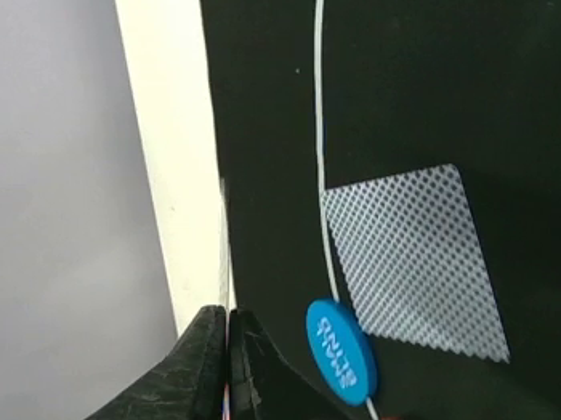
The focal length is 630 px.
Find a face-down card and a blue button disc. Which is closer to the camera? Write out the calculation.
Face-down card: pixel (415, 260), depth ≈ 21.8 cm
Blue button disc: pixel (340, 353), depth ≈ 28.6 cm
Compare the depths: 21.8 < 28.6
Closer: face-down card
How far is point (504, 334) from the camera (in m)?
0.19
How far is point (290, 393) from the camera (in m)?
0.09
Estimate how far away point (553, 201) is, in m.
0.16
